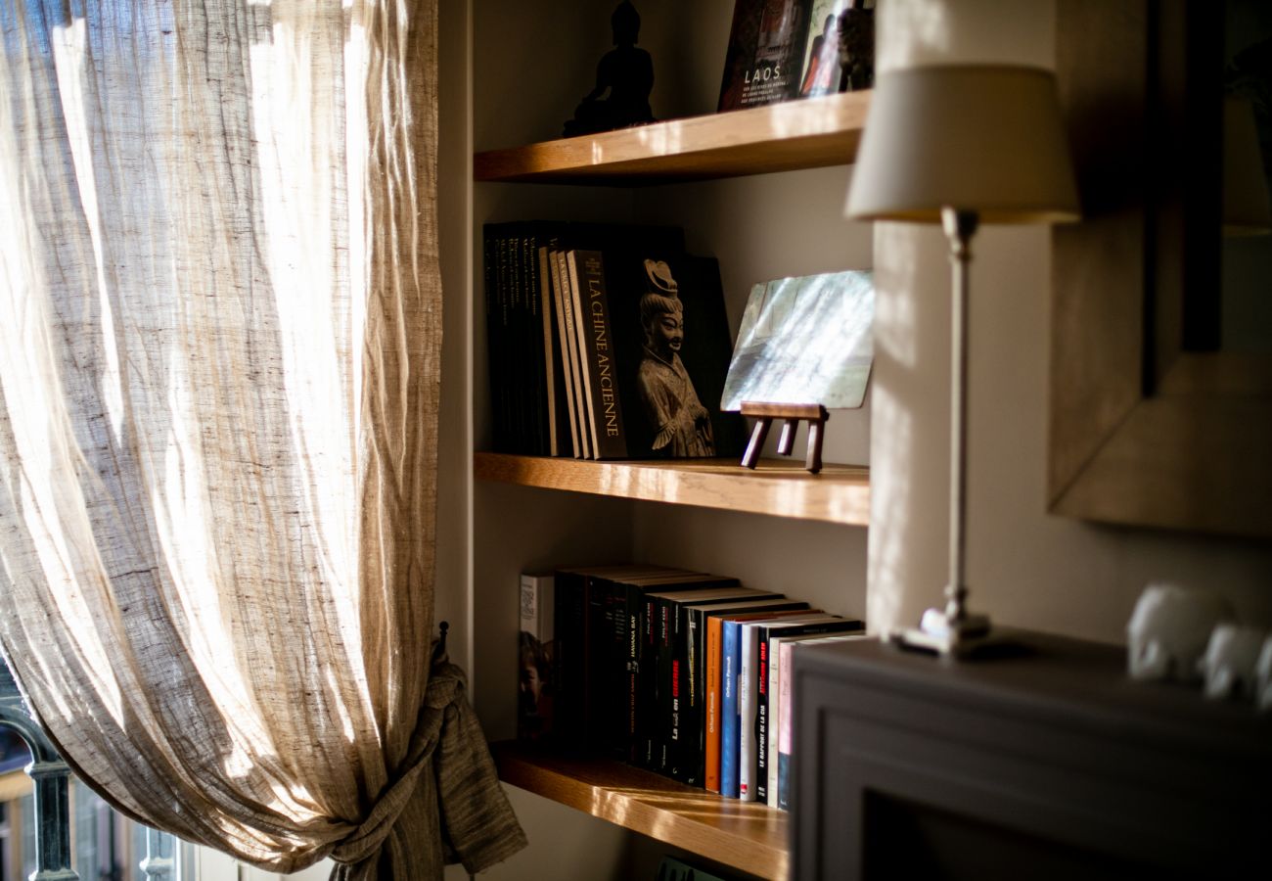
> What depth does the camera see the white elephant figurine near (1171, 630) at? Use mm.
1917
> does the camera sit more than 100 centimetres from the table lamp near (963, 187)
Yes.
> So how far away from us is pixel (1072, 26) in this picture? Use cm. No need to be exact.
206
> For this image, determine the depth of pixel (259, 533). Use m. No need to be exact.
2.50
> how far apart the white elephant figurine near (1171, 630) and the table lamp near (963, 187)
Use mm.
469
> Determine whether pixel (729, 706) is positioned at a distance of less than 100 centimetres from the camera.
No.
